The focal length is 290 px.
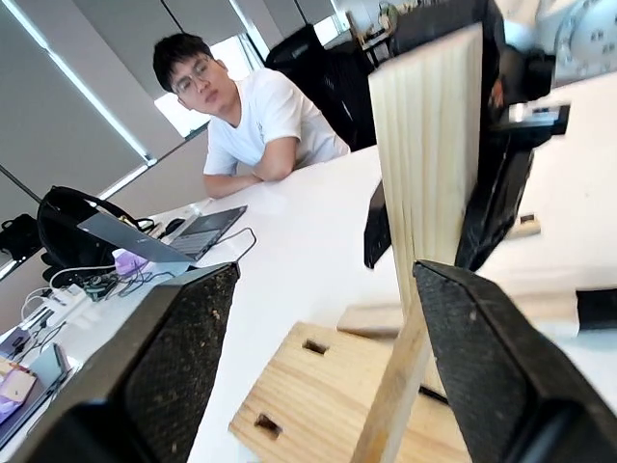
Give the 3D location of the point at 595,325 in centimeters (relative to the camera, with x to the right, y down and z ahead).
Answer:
(20.7, 5.6, 21.8)

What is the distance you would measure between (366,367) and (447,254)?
147 mm

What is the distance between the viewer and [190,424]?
0.224 ft

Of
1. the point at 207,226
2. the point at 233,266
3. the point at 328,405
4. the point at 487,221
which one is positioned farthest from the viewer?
the point at 207,226

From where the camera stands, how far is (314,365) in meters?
0.295

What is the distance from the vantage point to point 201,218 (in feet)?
3.554

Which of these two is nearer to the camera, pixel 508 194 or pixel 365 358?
pixel 508 194

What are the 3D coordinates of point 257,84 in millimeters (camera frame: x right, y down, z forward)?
(-197, -538, 946)

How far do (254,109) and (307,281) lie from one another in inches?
29.43

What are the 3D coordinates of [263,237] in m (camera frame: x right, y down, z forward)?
(-0.127, -0.031, 0.670)

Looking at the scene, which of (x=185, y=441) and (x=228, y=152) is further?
(x=228, y=152)

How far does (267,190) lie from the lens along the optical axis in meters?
0.938

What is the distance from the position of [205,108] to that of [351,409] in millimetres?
1000

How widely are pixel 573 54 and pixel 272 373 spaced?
1.255 ft

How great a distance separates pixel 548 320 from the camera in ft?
0.774

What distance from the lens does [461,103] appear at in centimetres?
12.8

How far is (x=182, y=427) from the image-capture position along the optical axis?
0.212 ft

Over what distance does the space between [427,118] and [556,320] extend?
0.675ft

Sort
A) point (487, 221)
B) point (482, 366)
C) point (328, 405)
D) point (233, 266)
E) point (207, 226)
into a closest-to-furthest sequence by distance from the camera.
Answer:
point (482, 366) < point (233, 266) < point (487, 221) < point (328, 405) < point (207, 226)

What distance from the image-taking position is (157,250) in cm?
79.4

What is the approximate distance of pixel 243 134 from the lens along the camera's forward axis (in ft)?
3.394

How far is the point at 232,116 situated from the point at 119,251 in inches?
24.44

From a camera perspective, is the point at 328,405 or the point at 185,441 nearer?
the point at 185,441
